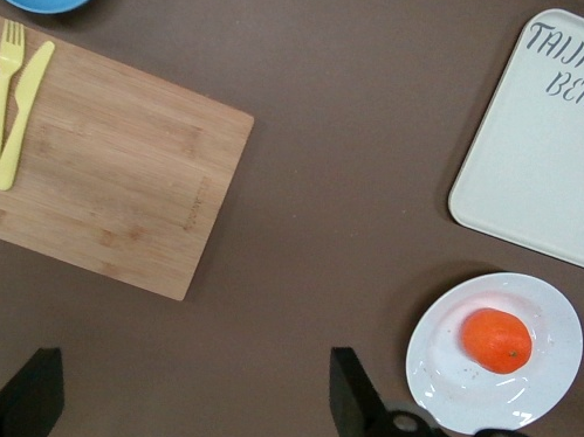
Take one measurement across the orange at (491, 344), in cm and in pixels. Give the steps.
Real size ≈ 7.1 cm
Opposite edges: (476, 360), (517, 319)
Size in pixels = sqrt((517 - 476)^2 + (360 - 319)^2) = 58 px
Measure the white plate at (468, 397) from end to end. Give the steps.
Real size ≈ 22.1 cm
Opposite edges: (433, 415), (558, 290)
Size in pixels = sqrt((558 - 433)^2 + (415 - 290)^2) = 177 px
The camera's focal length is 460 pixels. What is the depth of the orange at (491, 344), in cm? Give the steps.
Depth = focal length * real size / size in pixels = 460 * 7.1 / 58 = 56.3 cm
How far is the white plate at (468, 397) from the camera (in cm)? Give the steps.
Depth = focal length * real size / size in pixels = 460 * 22.1 / 177 = 57.4 cm
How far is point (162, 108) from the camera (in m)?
0.50
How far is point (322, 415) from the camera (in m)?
0.60
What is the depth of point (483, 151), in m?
0.54
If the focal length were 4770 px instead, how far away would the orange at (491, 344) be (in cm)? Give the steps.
Depth = focal length * real size / size in pixels = 4770 * 7.1 / 58 = 583.9 cm
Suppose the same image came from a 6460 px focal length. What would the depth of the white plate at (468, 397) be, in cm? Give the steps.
Depth = focal length * real size / size in pixels = 6460 * 22.1 / 177 = 806.6 cm
